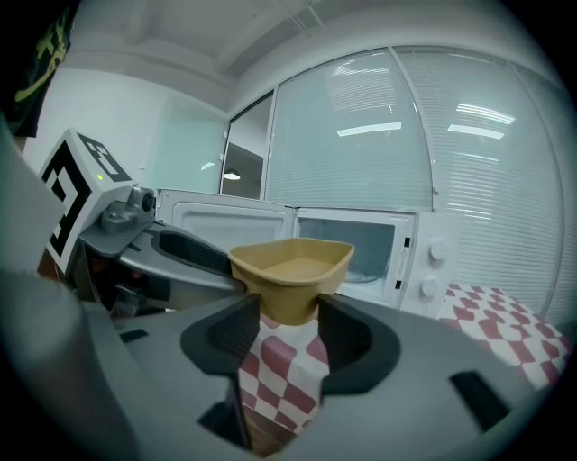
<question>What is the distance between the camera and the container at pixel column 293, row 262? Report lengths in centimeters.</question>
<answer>It's about 18.9 cm away.</answer>
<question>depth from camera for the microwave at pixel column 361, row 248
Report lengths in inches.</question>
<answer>22.2 in.</answer>
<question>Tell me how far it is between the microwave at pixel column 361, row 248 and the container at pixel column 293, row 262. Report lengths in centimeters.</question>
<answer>Roughly 49.6 cm.</answer>
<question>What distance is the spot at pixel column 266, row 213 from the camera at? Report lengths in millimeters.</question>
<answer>The spot at pixel column 266, row 213 sits about 353 mm away.</answer>
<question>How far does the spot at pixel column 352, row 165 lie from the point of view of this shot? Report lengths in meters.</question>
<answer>Approximately 0.665 m.</answer>
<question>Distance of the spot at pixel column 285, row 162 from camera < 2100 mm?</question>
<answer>Yes.</answer>
